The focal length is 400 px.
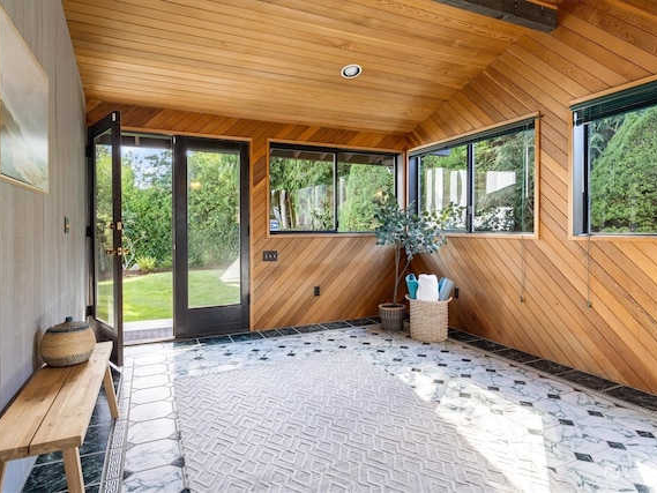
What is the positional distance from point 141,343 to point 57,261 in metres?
1.82

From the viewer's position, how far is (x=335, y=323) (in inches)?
185

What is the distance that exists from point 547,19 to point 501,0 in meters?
0.51

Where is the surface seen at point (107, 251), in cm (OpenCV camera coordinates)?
(-182, 4, 324)

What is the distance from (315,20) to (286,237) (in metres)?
2.22

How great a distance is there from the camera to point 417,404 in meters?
2.56

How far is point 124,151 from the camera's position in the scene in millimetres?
4279

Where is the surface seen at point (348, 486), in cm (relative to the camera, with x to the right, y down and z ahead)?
(9, 106, 176)

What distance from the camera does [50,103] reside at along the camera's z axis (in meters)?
2.21

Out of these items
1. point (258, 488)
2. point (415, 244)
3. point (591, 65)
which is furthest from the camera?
point (415, 244)

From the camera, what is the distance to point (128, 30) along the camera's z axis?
9.42ft

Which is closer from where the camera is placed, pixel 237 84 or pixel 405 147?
pixel 237 84

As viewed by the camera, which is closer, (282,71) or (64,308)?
(64,308)

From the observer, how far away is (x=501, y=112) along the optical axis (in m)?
3.79

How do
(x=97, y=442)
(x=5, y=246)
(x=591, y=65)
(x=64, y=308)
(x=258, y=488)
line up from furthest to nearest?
(x=591, y=65) > (x=64, y=308) > (x=97, y=442) > (x=258, y=488) > (x=5, y=246)

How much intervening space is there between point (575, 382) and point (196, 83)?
12.9 feet

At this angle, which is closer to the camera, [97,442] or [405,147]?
[97,442]

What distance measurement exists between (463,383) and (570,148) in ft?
6.60

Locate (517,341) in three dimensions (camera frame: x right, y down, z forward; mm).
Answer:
(1741, 872, 3700)

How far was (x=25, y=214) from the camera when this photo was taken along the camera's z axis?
1.74 m

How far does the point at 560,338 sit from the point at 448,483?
209cm

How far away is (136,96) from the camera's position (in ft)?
12.0

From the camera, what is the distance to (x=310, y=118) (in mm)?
4457
